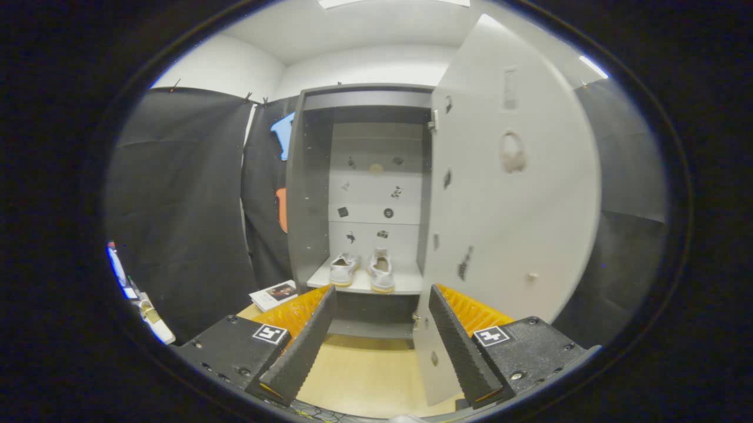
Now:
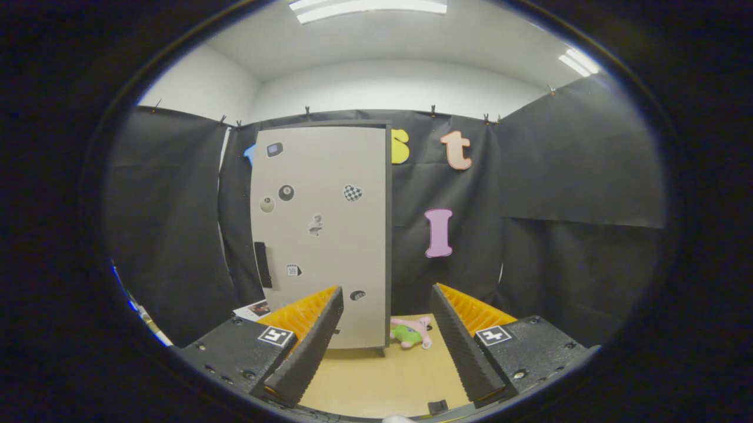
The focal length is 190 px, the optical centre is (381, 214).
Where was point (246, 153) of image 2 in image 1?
[273, 128]
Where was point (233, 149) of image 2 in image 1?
[259, 125]
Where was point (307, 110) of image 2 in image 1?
[339, 84]
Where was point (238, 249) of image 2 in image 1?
[261, 228]
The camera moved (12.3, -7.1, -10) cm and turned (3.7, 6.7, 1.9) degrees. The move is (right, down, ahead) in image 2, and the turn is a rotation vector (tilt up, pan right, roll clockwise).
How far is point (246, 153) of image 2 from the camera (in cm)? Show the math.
Match in image 1: (273, 128)
Lens distortion: too large to triangulate
Depth by eye ≈ 99.3 cm
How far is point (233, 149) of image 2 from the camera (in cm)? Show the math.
Match in image 1: (259, 125)
Lens distortion: too large to triangulate
Depth by eye ≈ 97.1 cm
